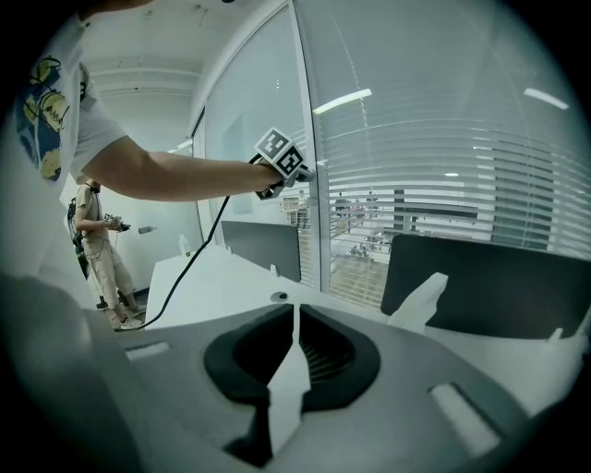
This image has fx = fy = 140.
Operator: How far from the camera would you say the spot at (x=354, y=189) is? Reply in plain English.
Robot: Seen from the camera, the spot at (x=354, y=189) lies at a depth of 36.6 cm.
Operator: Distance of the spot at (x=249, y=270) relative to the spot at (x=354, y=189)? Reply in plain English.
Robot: The direct distance between the spot at (x=354, y=189) and the spot at (x=249, y=270) works out to 62.2 cm.
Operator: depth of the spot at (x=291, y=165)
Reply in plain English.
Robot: The distance from the camera to the spot at (x=291, y=165) is 28.8 cm.
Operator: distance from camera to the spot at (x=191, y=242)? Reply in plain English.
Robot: Measured from the camera, the spot at (x=191, y=242) is 208.0 cm away.
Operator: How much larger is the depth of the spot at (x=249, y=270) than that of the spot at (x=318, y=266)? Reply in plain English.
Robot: How much farther the spot at (x=249, y=270) is than the spot at (x=318, y=266) from the camera: 22.9 cm.
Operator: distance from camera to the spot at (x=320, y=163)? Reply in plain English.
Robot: The depth at the spot at (x=320, y=163) is 41.5 cm.
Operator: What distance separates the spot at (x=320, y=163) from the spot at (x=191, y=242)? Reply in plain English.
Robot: Going straight from the spot at (x=320, y=163) to the spot at (x=191, y=242) covers 253.8 cm.
